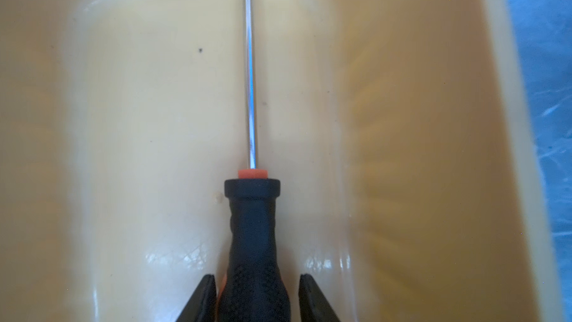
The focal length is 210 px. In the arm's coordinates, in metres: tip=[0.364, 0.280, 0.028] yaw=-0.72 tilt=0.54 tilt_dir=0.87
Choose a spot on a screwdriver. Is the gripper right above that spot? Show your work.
Screwdriver: at (253, 318)
Spot straight below the gripper: (260, 286)
Error right in the image ≈ -0.003 m
Error up in the image ≈ -0.003 m
Image right, in the arm's axes = (cos(yaw), sin(yaw)) = (cos(-0.72), sin(-0.72)) = (0.752, -0.659)
Image up, in the arm's axes = (-sin(yaw), cos(yaw)) = (0.659, 0.752)
Move = error right × image right + error up × image up = -0.003 × (0.752, -0.659) + (-0.003) × (0.659, 0.752) = (-0.004, 0.000) m
Target = tip + move = (0.364, 0.280) + (-0.004, 0.000) = (0.360, 0.280) m
Length of the move = √((-0.004)² + 0.000²) = 0.004 m
Lined up (within 0.02 m)? 0.004 < 0.02, so yes
